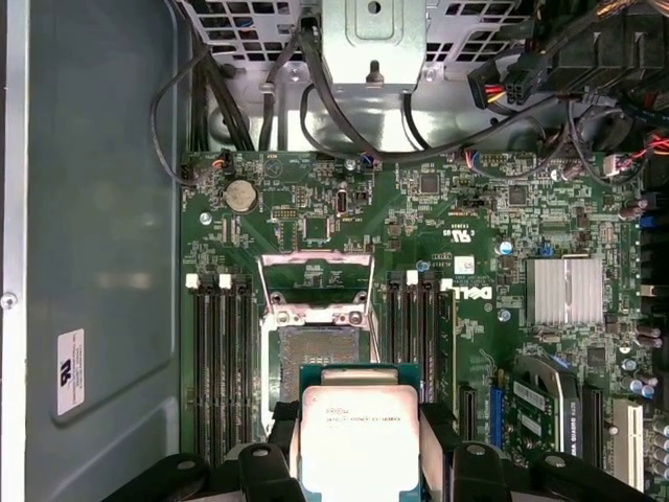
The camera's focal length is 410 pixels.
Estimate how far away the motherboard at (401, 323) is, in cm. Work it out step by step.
Physical size: about 30.6 cm
Edge pixels: (180, 319), (651, 329)
Size in pixels = sqrt((651 - 180)^2 + (329 - 319)^2) = 471 px
Distance = focal length * physical size / size in pixels = 410 * 30.6 / 471 = 26.6 cm
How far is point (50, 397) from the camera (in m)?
0.148
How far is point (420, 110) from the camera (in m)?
0.284
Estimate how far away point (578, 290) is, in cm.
26.1
